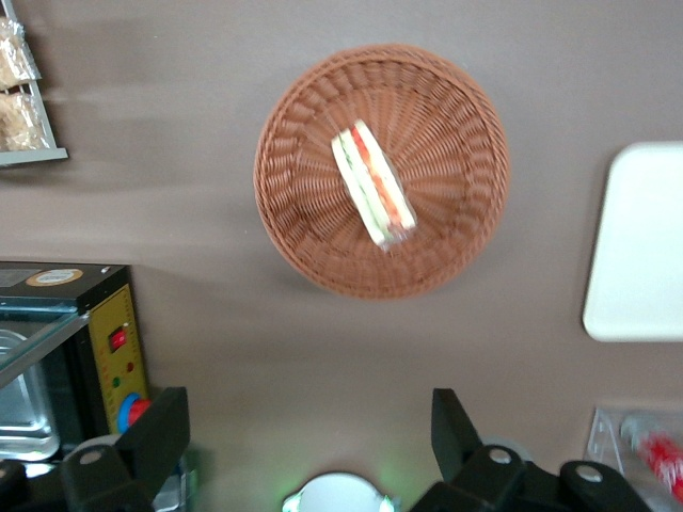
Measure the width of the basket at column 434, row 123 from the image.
28.9 centimetres.

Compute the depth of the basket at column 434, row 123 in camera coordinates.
49.3 centimetres.

